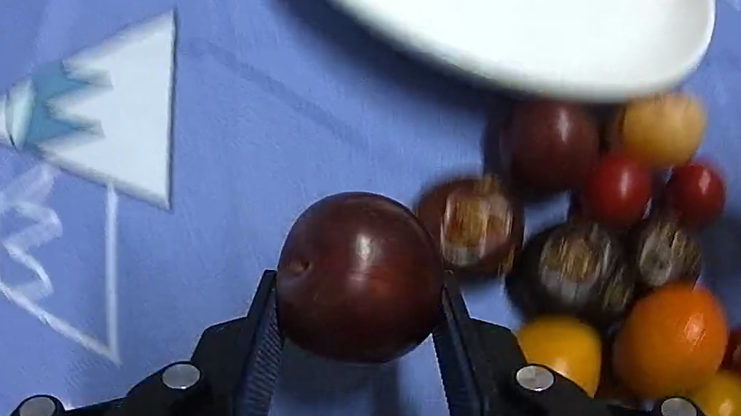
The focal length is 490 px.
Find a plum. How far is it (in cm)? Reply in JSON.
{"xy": [360, 275], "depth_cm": 9.4}
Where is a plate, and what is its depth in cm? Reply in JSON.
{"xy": [519, 48], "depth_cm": 19.9}
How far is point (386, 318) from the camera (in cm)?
9.4
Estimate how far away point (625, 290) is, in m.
0.149
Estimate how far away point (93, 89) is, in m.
0.180
